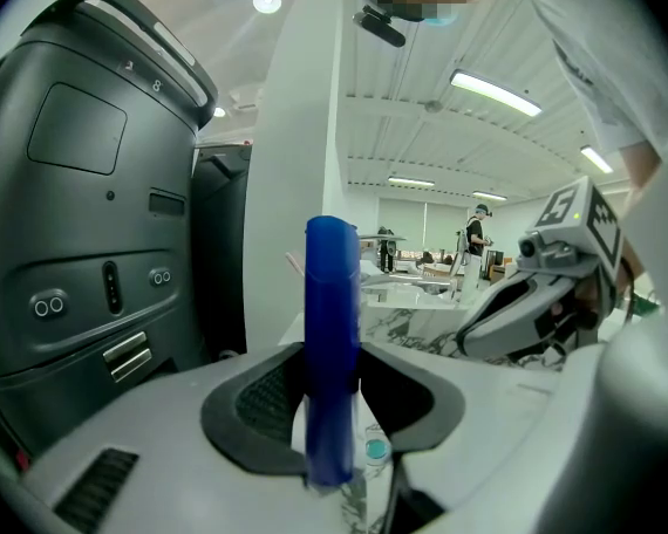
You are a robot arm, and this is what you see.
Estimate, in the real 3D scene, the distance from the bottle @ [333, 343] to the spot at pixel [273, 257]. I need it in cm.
45.1 cm
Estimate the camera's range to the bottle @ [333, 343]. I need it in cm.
9.4 cm
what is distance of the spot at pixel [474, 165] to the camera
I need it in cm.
311.4 cm
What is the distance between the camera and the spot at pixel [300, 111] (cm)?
42.6 cm
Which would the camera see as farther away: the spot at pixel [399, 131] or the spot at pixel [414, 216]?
the spot at pixel [414, 216]
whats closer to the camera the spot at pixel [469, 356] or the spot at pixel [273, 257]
the spot at pixel [469, 356]
